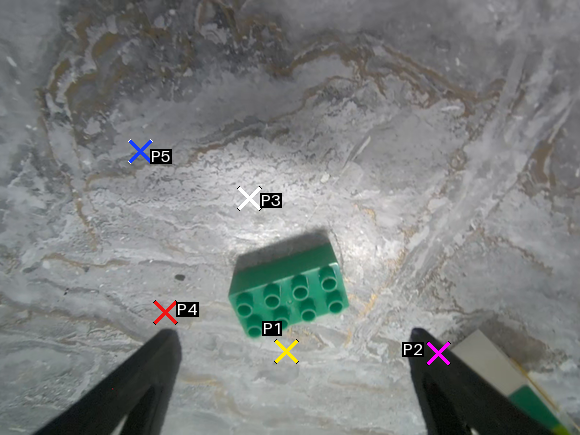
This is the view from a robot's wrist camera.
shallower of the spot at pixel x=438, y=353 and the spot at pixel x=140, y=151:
The spot at pixel x=438, y=353.
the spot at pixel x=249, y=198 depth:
13.6 centimeters.
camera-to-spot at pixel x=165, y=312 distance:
16.3 centimeters.
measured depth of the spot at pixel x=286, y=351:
18.3 centimeters.
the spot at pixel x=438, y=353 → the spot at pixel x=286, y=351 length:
12.4 centimeters.
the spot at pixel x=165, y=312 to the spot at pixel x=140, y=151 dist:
9.8 centimeters.
